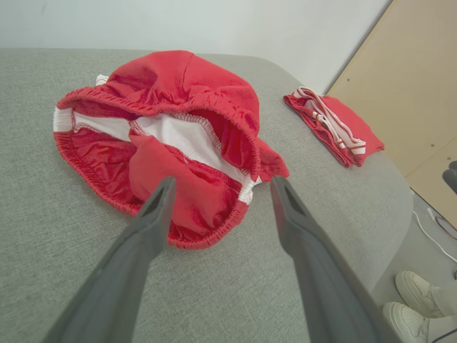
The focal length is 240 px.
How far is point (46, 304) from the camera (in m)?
0.137
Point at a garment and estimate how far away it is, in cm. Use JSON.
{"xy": [161, 123], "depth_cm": 16.5}
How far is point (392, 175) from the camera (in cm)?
43.3
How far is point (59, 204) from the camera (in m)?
0.173
